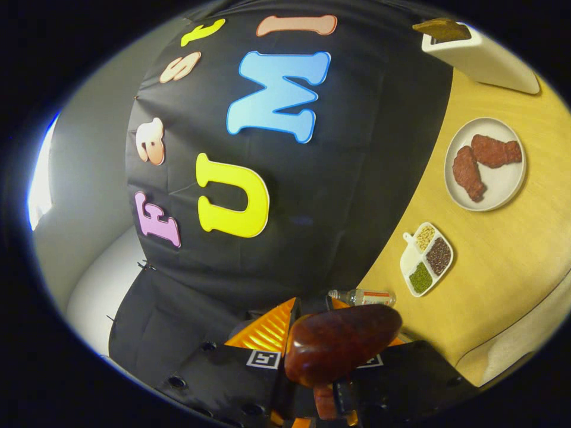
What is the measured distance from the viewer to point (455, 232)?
266 mm

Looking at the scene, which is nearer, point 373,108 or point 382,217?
point 373,108

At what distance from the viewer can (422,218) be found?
0.402m

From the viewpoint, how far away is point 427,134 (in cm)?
38.7

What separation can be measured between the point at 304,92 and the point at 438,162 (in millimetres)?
425

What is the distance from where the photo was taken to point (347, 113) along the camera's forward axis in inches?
17.02

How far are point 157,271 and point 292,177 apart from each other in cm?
108.8

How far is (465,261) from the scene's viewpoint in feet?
0.709

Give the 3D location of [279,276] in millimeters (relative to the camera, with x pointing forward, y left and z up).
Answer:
(737, 29, -288)

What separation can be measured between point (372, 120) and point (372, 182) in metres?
0.206

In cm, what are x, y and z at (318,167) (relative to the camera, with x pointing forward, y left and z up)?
(52.4, -9.1, 15.2)

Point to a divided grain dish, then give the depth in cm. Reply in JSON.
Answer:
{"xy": [408, 264], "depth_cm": 39.8}

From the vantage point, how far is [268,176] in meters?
0.572

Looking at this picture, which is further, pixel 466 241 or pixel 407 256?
pixel 407 256

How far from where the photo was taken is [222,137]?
0.554 meters

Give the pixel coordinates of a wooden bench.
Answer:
(514,261)

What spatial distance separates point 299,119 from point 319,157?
0.458 feet

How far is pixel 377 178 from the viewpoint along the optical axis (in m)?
0.492
